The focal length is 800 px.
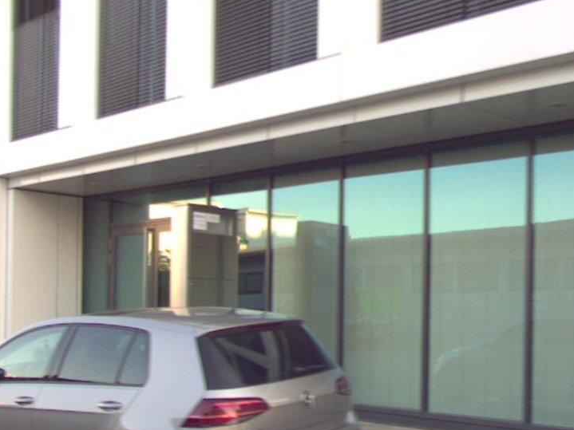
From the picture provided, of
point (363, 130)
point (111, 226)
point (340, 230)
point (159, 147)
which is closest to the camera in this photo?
point (363, 130)

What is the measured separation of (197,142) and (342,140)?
1994mm

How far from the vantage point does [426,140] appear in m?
9.14

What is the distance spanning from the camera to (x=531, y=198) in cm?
814

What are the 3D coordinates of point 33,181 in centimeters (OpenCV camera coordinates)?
(-401, -49, 1318)

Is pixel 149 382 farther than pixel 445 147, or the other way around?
pixel 445 147

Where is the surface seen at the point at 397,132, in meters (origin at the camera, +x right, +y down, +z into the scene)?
(1.20, -0.87, 8.71)

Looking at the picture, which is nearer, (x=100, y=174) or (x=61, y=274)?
(x=100, y=174)

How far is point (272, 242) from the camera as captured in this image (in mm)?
10919

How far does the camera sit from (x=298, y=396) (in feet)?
16.4

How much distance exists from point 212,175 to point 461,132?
437 cm

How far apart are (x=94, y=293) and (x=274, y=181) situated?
4.45 meters

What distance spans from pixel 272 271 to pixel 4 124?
19.2 feet

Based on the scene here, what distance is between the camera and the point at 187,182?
12.4 metres

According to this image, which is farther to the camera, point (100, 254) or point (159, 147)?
point (100, 254)

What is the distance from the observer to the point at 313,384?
5.15m

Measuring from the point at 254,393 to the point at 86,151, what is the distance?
7.59m

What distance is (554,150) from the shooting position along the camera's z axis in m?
9.10

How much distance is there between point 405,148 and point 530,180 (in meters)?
1.74

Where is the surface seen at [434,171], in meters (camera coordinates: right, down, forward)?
(1.67, -0.48, 8.95)

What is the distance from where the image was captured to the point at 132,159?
11.2 meters

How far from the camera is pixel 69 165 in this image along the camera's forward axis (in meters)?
12.4

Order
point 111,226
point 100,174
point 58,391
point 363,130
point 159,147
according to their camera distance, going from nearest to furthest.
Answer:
point 58,391
point 363,130
point 159,147
point 100,174
point 111,226
